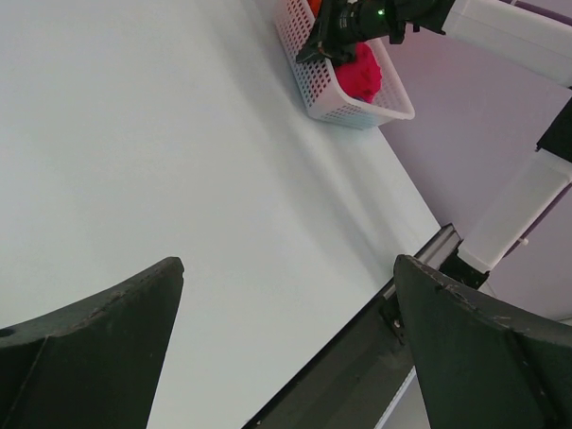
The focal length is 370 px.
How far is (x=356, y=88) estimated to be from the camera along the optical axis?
688mm

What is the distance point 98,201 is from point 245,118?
0.938ft

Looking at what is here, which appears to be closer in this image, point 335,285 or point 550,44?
point 550,44

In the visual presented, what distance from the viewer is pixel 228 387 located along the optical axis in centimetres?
40.6

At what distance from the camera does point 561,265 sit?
2.553 feet

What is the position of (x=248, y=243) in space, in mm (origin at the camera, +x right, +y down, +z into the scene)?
(-52, 40, 507)

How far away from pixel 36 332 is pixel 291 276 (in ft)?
1.515

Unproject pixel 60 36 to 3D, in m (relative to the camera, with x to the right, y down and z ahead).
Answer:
(-0.284, -0.224, 0.467)

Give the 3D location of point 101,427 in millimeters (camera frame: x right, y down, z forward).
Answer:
(-44, 51, 87)

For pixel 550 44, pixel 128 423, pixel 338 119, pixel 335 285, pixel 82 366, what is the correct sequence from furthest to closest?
1. pixel 338 119
2. pixel 335 285
3. pixel 550 44
4. pixel 128 423
5. pixel 82 366

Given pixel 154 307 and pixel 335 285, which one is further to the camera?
pixel 335 285

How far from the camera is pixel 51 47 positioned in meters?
0.453

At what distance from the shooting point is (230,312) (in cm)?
44.7

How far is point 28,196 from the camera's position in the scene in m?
0.366

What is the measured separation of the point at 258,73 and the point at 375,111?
0.231m

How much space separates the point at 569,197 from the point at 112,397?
895 mm

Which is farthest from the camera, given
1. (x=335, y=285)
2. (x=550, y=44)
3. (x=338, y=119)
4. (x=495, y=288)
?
(x=495, y=288)

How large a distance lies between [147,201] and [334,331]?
313 millimetres

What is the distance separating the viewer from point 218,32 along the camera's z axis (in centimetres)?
66.8

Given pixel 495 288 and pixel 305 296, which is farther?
pixel 495 288

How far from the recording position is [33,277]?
1.114 feet

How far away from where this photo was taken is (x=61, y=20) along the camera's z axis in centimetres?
48.0
